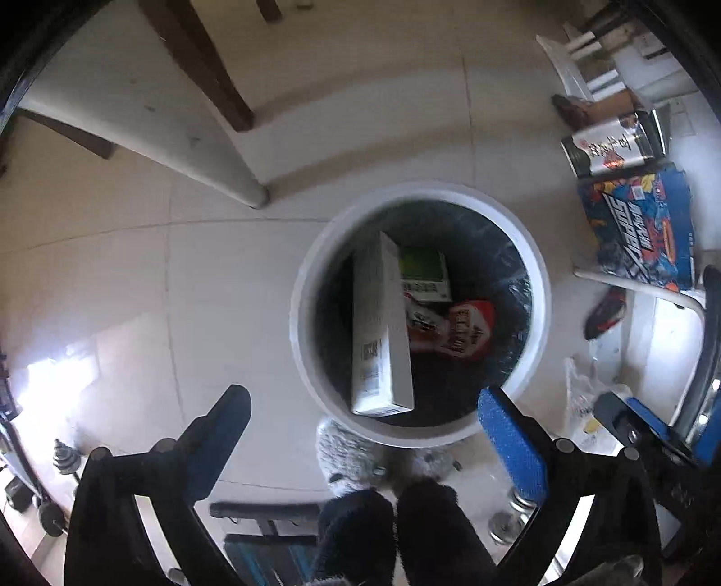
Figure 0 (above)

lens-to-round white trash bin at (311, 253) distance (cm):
22.5
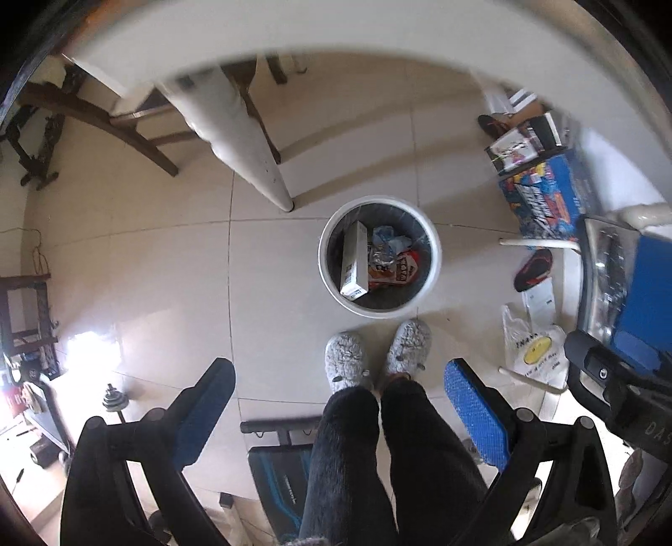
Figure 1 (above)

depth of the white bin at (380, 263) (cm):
59.9
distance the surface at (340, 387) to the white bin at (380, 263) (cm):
37.6
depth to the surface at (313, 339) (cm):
78.8
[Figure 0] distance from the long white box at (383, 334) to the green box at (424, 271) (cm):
15.2
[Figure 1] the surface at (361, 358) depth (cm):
73.2
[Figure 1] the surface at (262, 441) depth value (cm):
78.9
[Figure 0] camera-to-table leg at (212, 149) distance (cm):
19.7
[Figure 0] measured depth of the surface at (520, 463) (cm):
7.2
